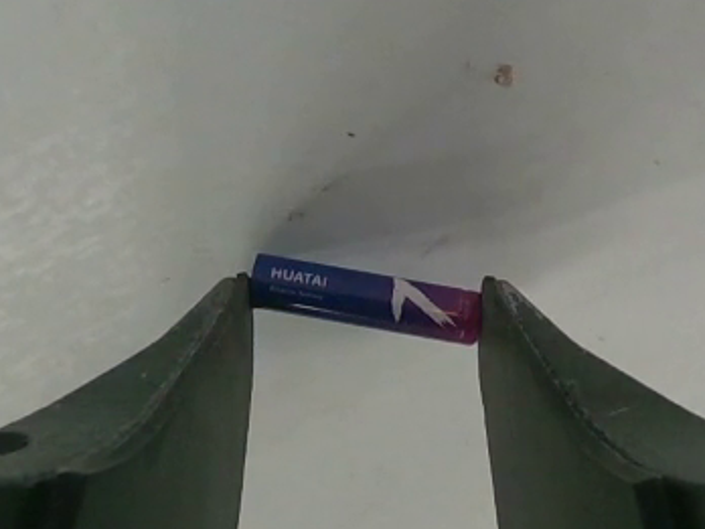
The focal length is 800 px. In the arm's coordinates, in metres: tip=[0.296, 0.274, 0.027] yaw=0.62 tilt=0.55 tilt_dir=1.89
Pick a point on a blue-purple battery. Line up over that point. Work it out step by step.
Blue-purple battery: pixel (349, 296)
Spot straight below the gripper: (366, 292)
Offset right in the image ≈ -0.004 m
Offset up in the image ≈ 0.003 m
Image right, in the arm's axes = (cos(yaw), sin(yaw)) = (cos(0.62), sin(0.62)) = (0.814, 0.581)
Image up, in the arm's axes = (-sin(yaw), cos(yaw)) = (-0.581, 0.814)
Move = offset right * image right + offset up * image up = -0.004 * (0.814, 0.581) + 0.003 * (-0.581, 0.814) = (-0.005, 0.000) m
Goal = tip + move = (0.296, 0.274) + (-0.005, 0.000) = (0.291, 0.274) m
Distance to move = sqrt((-0.005)^2 + 0.000^2) = 0.005 m
Already lined up (within 0.02 m)? 0.005 < 0.02, so yes
